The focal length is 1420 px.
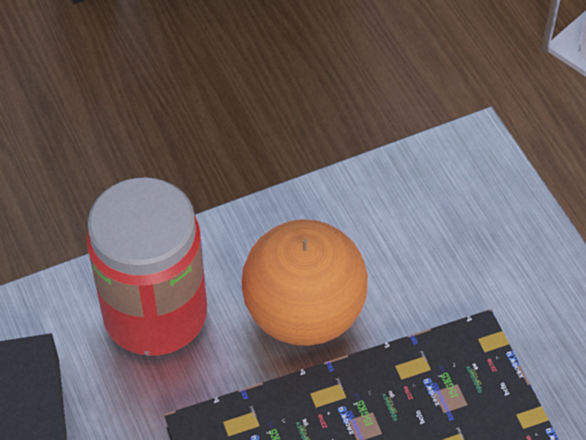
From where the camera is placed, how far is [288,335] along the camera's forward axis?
0.874 m

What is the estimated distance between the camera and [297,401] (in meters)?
0.869

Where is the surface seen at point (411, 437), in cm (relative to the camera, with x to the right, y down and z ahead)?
(7.1, 13.1, 85.5)

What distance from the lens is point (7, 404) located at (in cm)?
85.1

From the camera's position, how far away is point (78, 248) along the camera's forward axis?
2.025 m

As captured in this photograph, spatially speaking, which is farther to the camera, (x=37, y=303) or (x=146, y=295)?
(x=37, y=303)

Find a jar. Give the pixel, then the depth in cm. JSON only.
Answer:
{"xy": [147, 266], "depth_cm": 82.2}

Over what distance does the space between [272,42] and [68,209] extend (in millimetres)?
437

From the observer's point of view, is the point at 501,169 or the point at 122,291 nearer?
the point at 122,291

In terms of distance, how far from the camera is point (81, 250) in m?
2.023

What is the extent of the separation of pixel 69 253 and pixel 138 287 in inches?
47.56

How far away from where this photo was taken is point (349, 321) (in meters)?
0.879

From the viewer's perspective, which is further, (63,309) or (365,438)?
(63,309)

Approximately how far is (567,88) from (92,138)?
2.403 feet

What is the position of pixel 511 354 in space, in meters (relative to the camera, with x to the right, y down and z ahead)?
(0.136, 0.084, 0.888)

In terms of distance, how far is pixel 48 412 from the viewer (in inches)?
33.38

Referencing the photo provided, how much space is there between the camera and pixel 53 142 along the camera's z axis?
2.135m

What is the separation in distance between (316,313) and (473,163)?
200mm
